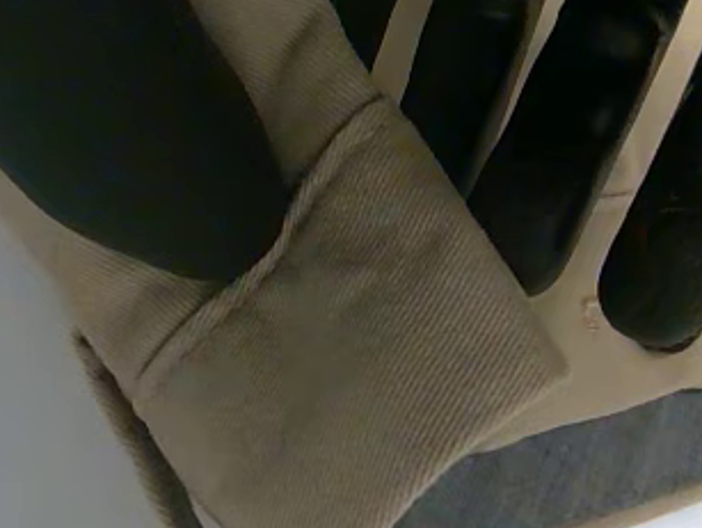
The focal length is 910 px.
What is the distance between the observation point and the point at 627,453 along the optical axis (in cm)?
18.0

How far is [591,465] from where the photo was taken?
0.176m

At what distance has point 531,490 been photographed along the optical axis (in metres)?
0.170

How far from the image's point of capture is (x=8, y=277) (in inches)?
5.62

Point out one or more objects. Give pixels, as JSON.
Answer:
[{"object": "turned-up hem", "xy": [348, 396]}]

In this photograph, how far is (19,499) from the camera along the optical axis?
13.5cm
